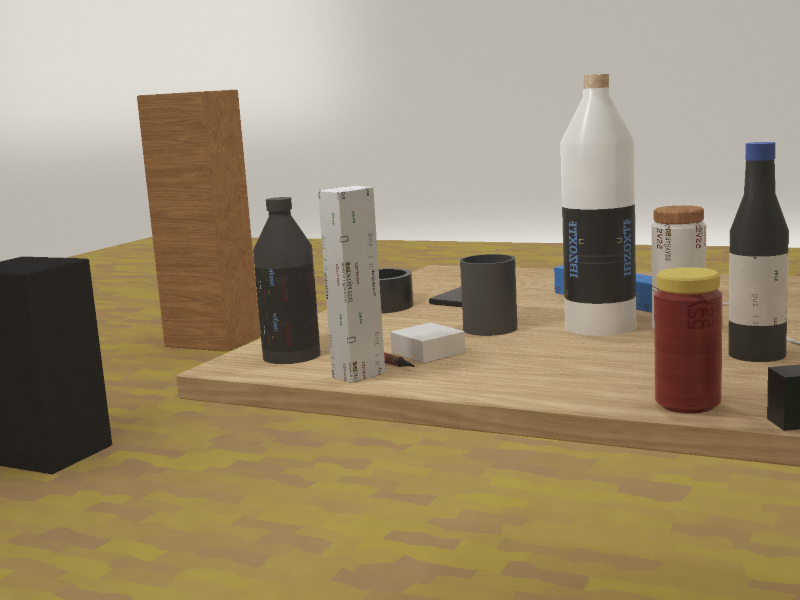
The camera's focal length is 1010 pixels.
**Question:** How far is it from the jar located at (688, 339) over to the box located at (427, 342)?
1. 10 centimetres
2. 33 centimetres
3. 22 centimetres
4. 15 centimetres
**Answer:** 2. 33 centimetres

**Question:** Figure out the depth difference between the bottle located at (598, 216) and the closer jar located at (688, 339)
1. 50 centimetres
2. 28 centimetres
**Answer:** 2. 28 centimetres

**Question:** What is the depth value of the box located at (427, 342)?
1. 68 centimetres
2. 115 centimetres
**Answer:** 2. 115 centimetres

